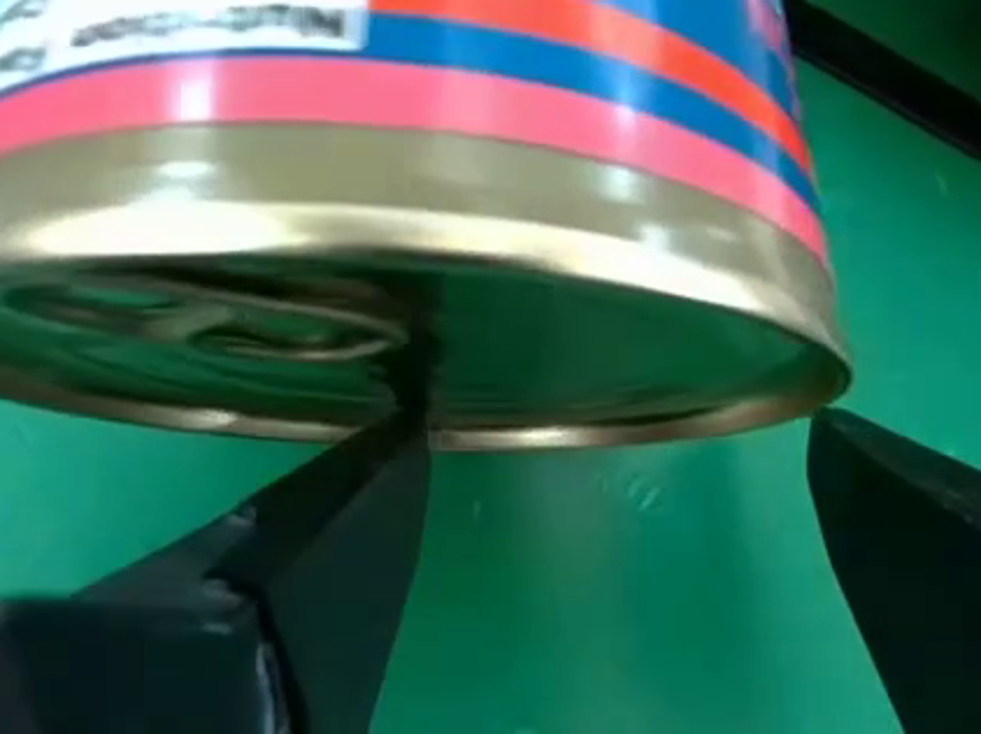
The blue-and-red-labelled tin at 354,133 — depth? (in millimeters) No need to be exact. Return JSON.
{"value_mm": 51}
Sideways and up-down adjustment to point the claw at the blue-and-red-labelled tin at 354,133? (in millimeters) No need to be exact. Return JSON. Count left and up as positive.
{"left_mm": 24, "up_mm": 49}
